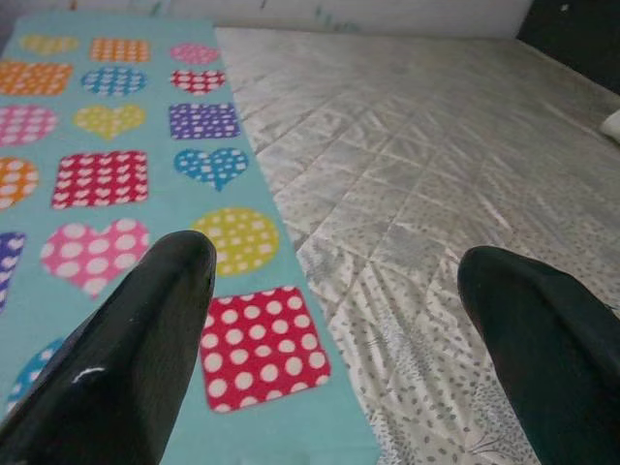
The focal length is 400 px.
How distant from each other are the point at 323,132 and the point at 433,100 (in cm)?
37.5

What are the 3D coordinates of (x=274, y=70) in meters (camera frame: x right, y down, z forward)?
(-0.100, -0.416, 1.005)

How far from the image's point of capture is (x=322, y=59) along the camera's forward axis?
3.639 feet

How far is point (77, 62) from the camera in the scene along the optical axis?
85.3cm

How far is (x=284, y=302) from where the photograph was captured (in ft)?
1.60

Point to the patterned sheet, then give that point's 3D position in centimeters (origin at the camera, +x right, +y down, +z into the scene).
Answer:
(115, 184), at (-30.3, -7.3, 60.0)

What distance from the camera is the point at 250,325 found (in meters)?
0.46

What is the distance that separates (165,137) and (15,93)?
30.0 centimetres

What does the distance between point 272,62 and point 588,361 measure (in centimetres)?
109.6

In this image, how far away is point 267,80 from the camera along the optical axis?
3.122ft

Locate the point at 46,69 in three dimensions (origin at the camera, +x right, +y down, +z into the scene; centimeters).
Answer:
(-55.3, -33.9, 81.2)

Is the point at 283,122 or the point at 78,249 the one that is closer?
the point at 78,249

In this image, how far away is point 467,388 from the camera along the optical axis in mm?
444

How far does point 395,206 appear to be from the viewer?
2.184ft

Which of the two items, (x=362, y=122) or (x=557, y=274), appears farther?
(x=362, y=122)

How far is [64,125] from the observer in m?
0.69

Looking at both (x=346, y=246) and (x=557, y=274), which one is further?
(x=346, y=246)

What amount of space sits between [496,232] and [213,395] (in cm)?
50.7
